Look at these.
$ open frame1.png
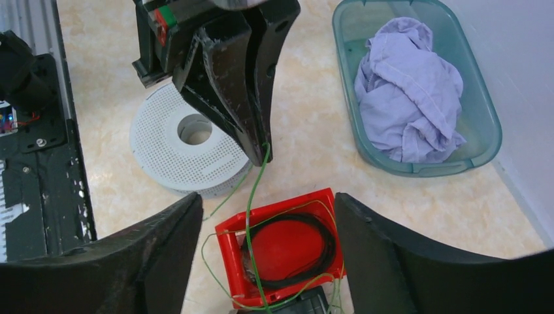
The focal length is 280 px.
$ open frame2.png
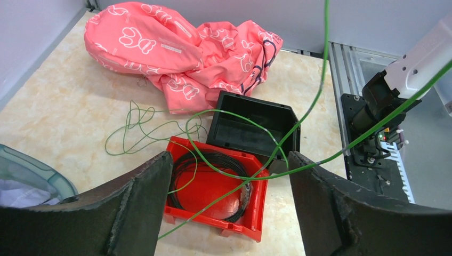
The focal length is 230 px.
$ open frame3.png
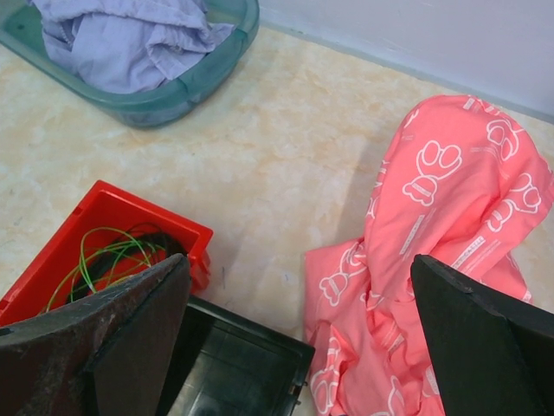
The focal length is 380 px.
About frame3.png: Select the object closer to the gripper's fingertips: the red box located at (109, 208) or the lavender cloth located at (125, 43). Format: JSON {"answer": "red box"}
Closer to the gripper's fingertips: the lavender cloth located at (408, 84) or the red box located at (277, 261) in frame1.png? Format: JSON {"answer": "red box"}
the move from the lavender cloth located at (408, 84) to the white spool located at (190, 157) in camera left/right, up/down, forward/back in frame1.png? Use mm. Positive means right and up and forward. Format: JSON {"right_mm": -354, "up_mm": -123, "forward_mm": -46}
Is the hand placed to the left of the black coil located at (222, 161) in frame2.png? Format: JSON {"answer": false}
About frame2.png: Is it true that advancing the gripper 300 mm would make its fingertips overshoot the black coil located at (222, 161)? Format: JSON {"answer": true}
